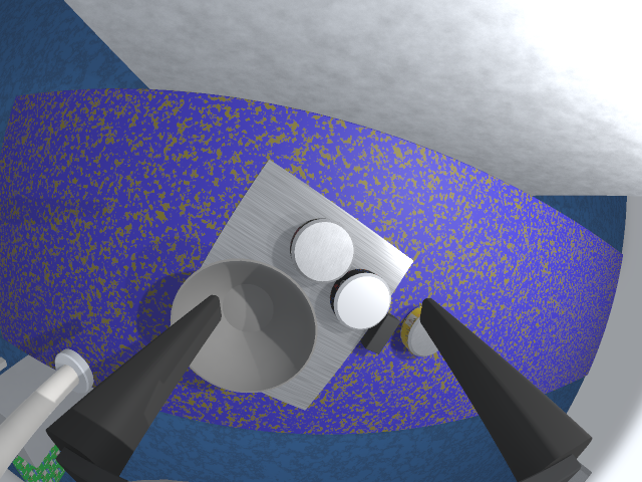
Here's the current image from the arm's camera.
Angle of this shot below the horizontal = 78 deg
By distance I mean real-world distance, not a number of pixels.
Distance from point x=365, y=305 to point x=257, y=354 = 17 cm
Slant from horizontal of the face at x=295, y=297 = 62 deg
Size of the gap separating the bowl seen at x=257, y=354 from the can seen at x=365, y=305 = 5 cm
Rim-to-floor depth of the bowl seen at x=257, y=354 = 8 cm
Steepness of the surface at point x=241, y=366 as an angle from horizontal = 59 deg
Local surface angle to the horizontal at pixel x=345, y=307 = 0 deg
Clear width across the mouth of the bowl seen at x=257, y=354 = 17 cm
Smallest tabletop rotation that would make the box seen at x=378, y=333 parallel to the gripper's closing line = 60 deg
